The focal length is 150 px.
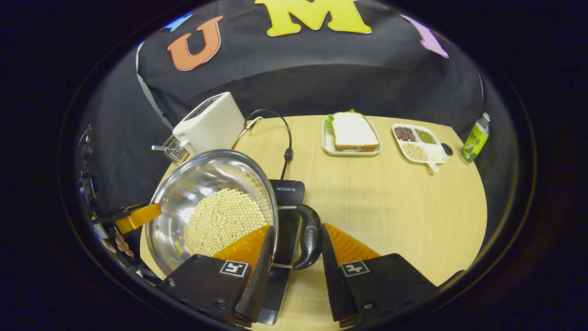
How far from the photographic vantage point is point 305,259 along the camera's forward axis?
114 millimetres

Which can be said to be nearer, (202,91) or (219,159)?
(219,159)

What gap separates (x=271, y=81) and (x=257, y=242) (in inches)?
21.62

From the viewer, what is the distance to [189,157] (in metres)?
0.473

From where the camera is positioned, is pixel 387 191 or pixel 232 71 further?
pixel 232 71

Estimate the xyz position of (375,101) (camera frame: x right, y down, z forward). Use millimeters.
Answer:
(326, -314, 483)

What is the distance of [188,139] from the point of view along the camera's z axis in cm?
30.0

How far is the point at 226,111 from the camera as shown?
0.388 metres

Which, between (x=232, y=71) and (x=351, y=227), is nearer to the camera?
(x=351, y=227)

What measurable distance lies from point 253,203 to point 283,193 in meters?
0.052

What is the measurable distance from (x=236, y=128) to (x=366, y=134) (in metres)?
0.399

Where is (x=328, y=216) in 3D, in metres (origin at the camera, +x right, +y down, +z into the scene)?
(0.063, 0.100, 0.263)

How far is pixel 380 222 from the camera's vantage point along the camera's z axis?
0.230 m

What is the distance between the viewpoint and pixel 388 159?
0.315 m

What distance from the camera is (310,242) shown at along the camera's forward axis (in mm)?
122

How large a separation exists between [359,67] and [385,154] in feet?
1.215

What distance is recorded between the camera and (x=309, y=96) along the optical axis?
1.656ft
